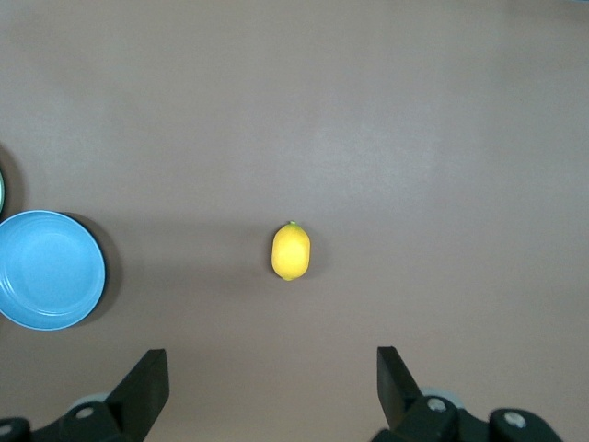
The left/right displacement of the yellow fruit relative to the tool tip is 6 millimetres right.
The approach depth from the fingertips to the yellow fruit is about 375 millimetres.
